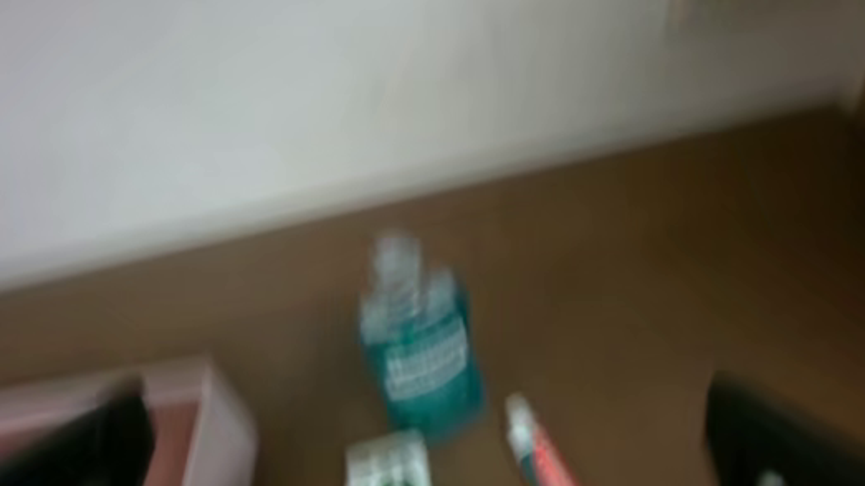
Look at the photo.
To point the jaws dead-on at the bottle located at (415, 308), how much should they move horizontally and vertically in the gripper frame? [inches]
0.1 in to the right, 4.6 in down
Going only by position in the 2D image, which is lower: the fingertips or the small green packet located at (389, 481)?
the small green packet located at (389, 481)
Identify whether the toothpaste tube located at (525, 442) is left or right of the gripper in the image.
right
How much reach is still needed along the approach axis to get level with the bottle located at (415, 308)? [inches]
about 8.1 in
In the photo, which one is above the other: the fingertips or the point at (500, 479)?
the fingertips
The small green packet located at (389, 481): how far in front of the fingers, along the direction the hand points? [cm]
about 18.4 cm
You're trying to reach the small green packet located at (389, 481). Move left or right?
left
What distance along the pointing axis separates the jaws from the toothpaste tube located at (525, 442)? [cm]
about 20.7 cm
